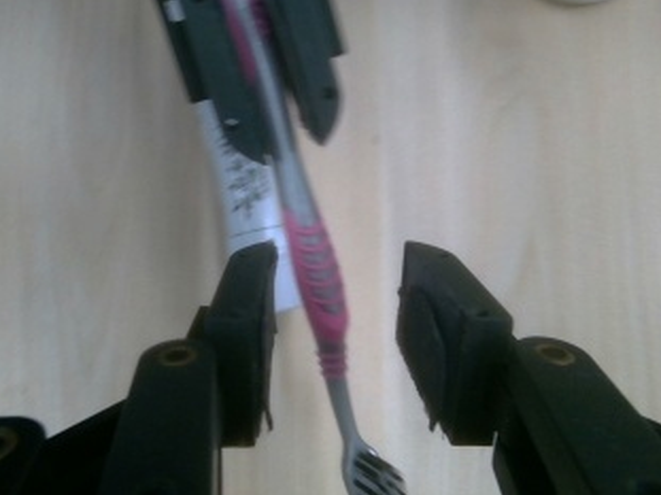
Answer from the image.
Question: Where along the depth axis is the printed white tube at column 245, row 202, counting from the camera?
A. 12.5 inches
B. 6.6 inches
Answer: B

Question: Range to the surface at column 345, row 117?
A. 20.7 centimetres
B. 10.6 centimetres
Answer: A

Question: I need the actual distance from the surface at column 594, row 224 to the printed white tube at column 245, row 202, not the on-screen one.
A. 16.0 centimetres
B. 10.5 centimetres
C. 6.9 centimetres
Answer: A

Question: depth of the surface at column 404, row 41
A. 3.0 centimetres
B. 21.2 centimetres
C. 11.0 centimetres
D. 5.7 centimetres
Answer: B

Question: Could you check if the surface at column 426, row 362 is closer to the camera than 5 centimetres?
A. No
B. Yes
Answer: A

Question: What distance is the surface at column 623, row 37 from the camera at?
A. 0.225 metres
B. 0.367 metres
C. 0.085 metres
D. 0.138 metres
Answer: A

